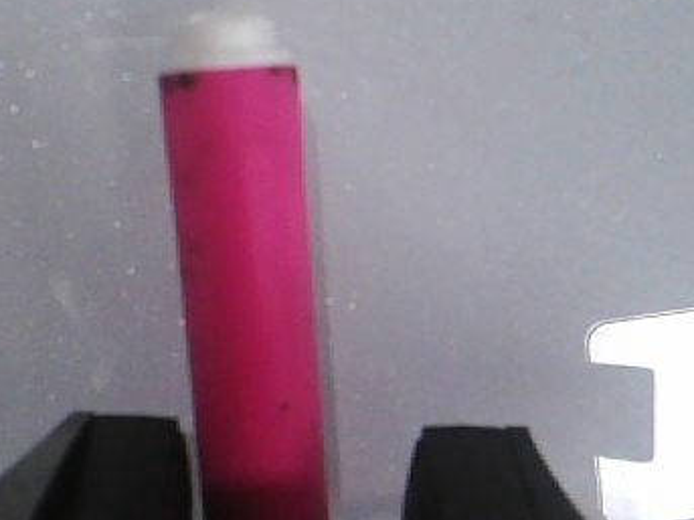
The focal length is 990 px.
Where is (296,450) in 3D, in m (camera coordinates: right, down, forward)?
(-0.005, 0.020, 0.107)

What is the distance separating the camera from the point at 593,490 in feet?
0.430

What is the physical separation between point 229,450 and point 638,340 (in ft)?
0.182

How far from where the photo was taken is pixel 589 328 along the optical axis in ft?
0.418

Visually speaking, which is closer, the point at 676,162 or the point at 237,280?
the point at 237,280

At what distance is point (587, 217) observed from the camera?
12.5 centimetres

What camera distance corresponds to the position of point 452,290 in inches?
4.92

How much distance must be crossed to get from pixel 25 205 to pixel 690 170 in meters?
0.082

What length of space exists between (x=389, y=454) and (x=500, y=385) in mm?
17

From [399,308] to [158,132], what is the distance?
37 mm

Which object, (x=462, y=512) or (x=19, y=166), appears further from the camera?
(x=19, y=166)

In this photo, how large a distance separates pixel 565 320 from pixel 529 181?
18 mm

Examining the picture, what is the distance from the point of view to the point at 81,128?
4.66 inches

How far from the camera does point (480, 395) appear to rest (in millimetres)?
128

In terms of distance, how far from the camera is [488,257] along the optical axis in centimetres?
12.5

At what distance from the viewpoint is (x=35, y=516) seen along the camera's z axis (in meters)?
0.087

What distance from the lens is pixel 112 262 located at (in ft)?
0.397

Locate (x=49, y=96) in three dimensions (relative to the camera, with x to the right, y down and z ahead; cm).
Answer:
(-3.5, -2.0, 11.7)

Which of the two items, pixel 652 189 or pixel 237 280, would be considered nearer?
pixel 237 280

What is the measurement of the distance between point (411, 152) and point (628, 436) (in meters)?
0.046

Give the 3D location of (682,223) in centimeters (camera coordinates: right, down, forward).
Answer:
(4.2, -0.5, 12.6)
